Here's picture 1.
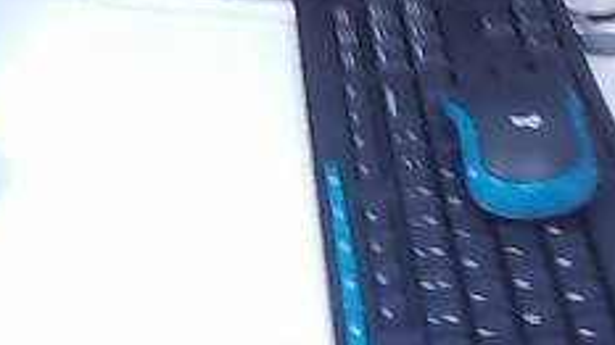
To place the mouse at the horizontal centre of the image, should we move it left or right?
left

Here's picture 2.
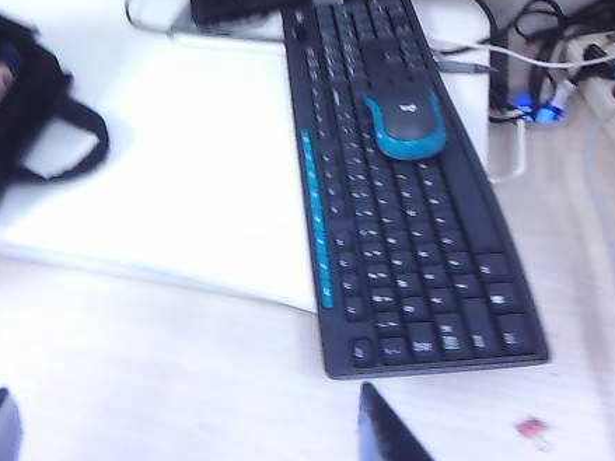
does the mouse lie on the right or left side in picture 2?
right

